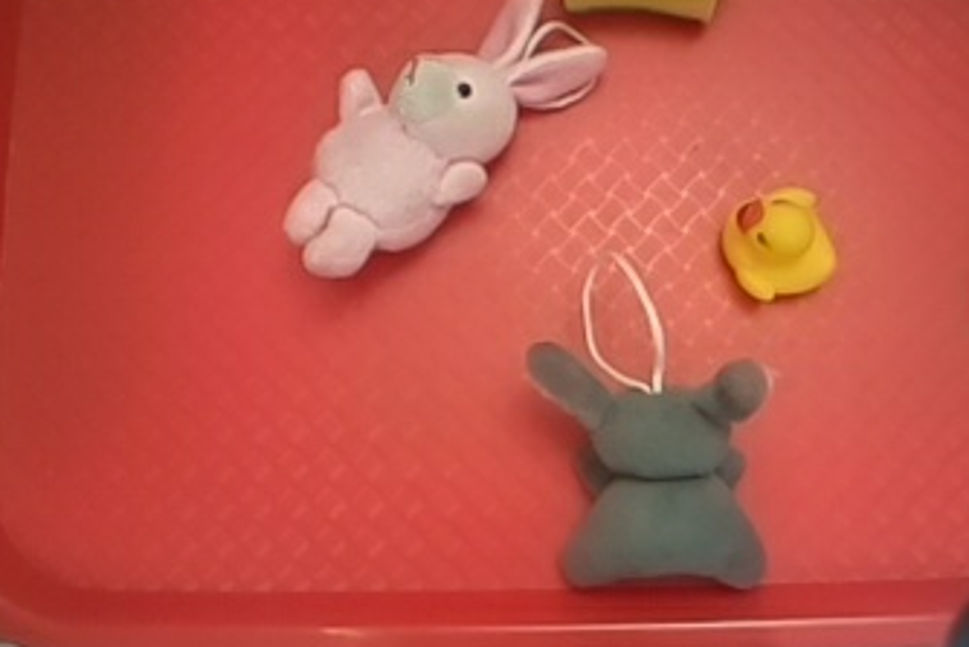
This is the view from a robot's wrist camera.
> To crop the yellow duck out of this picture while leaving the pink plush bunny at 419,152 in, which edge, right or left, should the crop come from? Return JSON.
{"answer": "right"}
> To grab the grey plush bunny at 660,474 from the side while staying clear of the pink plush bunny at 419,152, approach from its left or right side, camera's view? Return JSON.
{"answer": "right"}
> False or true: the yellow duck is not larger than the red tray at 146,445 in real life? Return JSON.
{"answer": "true"}
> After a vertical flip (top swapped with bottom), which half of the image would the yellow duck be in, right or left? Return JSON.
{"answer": "right"}
